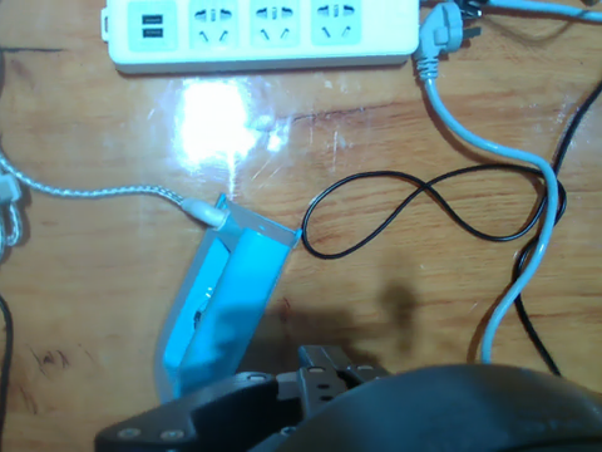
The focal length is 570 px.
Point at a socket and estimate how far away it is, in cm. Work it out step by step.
Pixel: (272, 30)
Opposite edges: (251, 23), (300, 23)
Size in pixels = 300 - 251 = 49 px
Physical size ≈ 3.3 cm
Distance = focal length × physical size / size in pixels = 570 × 3.3 / 49 = 38.4 cm
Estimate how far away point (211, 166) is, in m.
0.425
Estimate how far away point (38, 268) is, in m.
0.429
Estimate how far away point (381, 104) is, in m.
0.423
